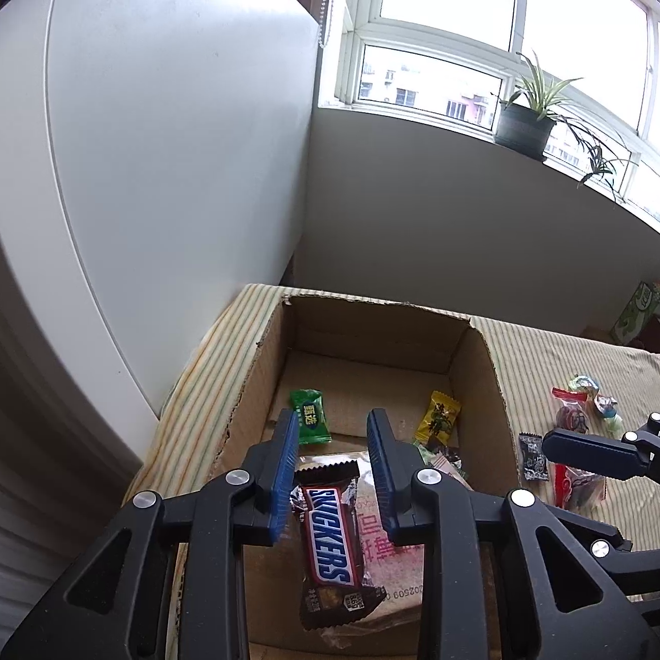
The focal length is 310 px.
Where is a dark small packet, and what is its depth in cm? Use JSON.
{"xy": [534, 461], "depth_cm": 21.2}
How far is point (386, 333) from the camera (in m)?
0.266
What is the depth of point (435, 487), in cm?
7.2
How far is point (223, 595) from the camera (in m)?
0.041
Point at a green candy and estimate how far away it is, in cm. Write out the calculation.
Pixel: (306, 402)
Edges: (304, 389), (315, 443)
Span in the image = √((315 - 304)² + (443 - 389)²) = 55 px
Actual span ≈ 4.2 cm
Depth = focal length × actual span / span in the image = 310 × 4.2 / 55 = 23.7 cm
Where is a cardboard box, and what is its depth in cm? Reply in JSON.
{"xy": [368, 354], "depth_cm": 27.8}
